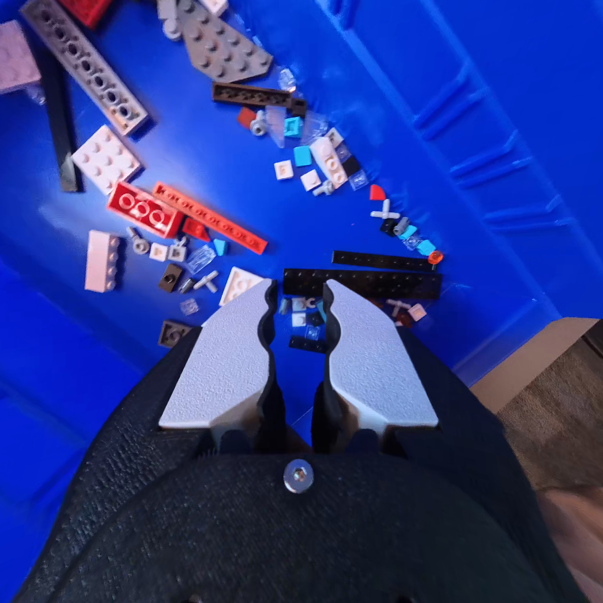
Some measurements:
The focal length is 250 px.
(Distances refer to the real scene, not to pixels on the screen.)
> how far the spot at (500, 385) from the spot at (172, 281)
Roughly 228 mm.
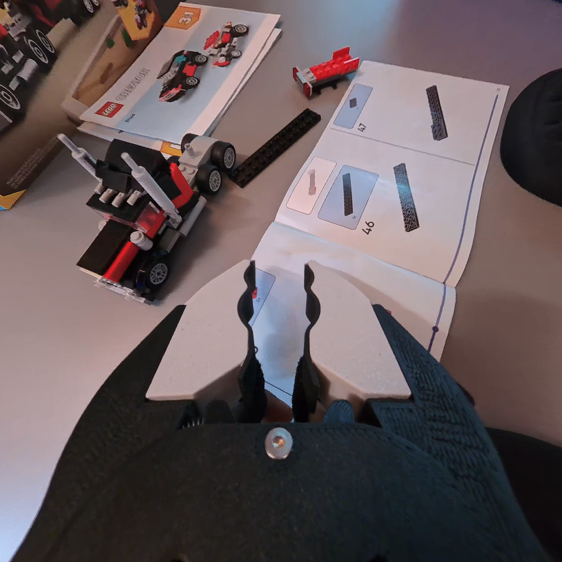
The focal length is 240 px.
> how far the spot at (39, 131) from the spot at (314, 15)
Roughly 298 mm.
